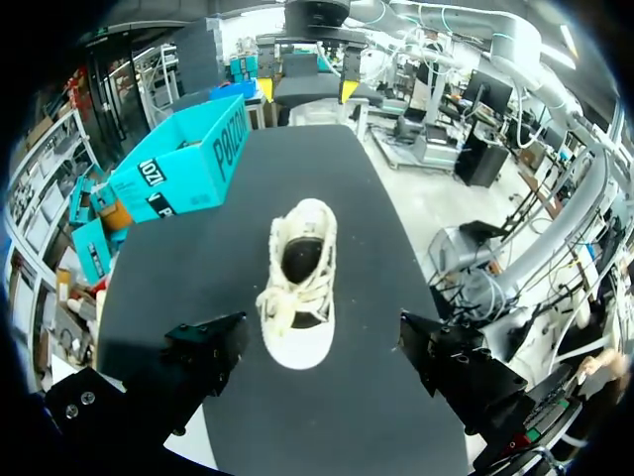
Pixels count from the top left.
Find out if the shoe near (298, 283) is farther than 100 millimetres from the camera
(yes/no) Yes
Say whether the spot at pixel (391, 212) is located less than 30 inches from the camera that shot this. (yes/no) Yes
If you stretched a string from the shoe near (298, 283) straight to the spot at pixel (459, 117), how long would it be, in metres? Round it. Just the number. 2.60
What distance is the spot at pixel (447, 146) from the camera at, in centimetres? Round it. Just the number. 169
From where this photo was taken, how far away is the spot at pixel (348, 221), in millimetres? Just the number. 405
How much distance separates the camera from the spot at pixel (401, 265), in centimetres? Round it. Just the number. 35
